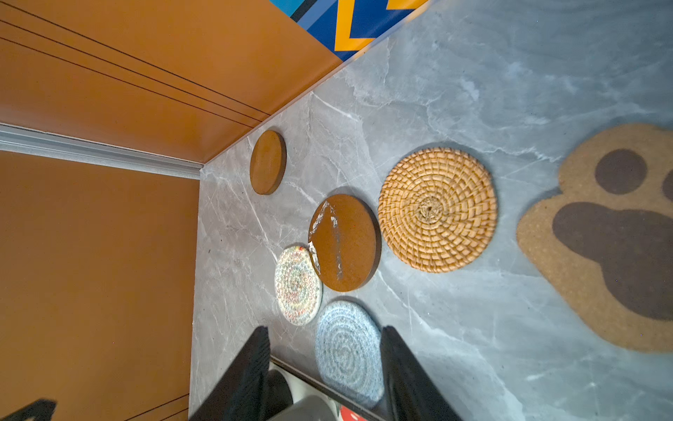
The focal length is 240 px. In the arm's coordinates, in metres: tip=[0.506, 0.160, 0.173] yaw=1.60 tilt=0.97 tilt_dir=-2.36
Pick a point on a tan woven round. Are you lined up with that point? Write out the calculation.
Tan woven round: pixel (438, 204)
Where the gripper would land if lowered vertically: (453, 289)
Offset right in the image ~ -0.004 m
Offset up in the image ~ 0.069 m
Image right, in the arm's axes = (cos(yaw), sin(yaw)) = (cos(1.60), sin(1.60)) = (-0.029, 1.000)
Image up, in the arm's axes = (-sin(yaw), cos(yaw)) = (-1.000, -0.029)
Move = offset right * image right + offset up * image up = -0.004 * (-0.029, 1.000) + 0.069 * (-1.000, -0.029) = (-0.069, -0.006) m
Goal = tip + move = (0.506, 0.160) + (-0.069, -0.006) = (0.437, 0.154) m
Distance to move = sqrt((-0.069)**2 + (-0.006)**2) = 0.069 m
Lined up (within 0.02 m)? 0.069 >= 0.02, so no
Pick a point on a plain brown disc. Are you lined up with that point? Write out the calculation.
Plain brown disc: pixel (270, 154)
Where the gripper would land if lowered vertically: (453, 289)
Offset right in the image ~ -0.278 m
Offset up in the image ~ 0.187 m
Image right, in the arm's axes = (cos(yaw), sin(yaw)) = (cos(1.60), sin(1.60)) = (-0.029, 1.000)
Image up, in the arm's axes = (-sin(yaw), cos(yaw)) = (-1.000, -0.029)
Move = offset right * image right + offset up * image up = -0.278 * (-0.029, 1.000) + 0.187 * (-1.000, -0.029) = (-0.179, -0.283) m
Goal = tip + move = (0.506, 0.160) + (-0.179, -0.283) = (0.327, -0.123) m
Distance to move = sqrt((-0.179)**2 + (-0.283)**2) = 0.335 m
Lined up (within 0.02 m)? 0.335 >= 0.02, so no
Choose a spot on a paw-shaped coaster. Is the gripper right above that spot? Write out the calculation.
Paw-shaped coaster: pixel (594, 235)
Where the gripper would land if lowered vertically: (453, 289)
Offset right in the image ~ 0.086 m
Offset up in the image ~ 0.039 m
Image right, in the arm's axes = (cos(yaw), sin(yaw)) = (cos(1.60), sin(1.60)) = (-0.029, 1.000)
Image up, in the arm's axes = (-sin(yaw), cos(yaw)) = (-1.000, -0.029)
Move = offset right * image right + offset up * image up = 0.086 * (-0.029, 1.000) + 0.039 * (-1.000, -0.029) = (-0.041, 0.085) m
Goal = tip + move = (0.506, 0.160) + (-0.041, 0.085) = (0.465, 0.245) m
Distance to move = sqrt((-0.041)**2 + 0.085**2) = 0.094 m
Lined up (within 0.02 m)? 0.094 >= 0.02, so no
